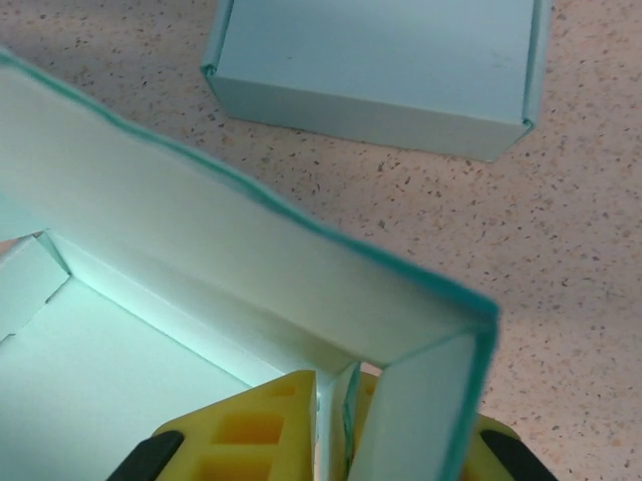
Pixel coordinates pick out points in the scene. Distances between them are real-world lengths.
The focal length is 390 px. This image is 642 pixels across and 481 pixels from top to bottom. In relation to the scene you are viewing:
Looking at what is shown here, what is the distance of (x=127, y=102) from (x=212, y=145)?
56 mm

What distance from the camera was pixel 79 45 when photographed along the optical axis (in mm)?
227

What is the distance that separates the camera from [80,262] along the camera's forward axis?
181mm

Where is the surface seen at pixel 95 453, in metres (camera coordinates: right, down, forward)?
(-0.109, 0.100, 0.186)

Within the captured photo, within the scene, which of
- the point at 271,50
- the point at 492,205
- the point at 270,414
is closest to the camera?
the point at 270,414

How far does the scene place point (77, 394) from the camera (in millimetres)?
191

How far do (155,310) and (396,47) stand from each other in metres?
0.165

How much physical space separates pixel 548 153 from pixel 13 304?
282mm

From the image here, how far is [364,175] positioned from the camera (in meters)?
0.213

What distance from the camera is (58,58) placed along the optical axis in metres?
0.226

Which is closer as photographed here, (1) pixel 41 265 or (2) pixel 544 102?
(1) pixel 41 265

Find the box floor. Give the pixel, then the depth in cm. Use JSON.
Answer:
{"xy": [110, 391], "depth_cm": 19.1}

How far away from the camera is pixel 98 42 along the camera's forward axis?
0.227 metres

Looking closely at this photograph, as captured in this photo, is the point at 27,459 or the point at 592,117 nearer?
the point at 27,459

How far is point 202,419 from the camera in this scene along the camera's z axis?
0.068 meters

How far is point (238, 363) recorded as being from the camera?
181mm

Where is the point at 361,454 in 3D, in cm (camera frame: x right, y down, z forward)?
(0.6, 3.3, 6.0)

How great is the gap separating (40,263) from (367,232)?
0.158 m
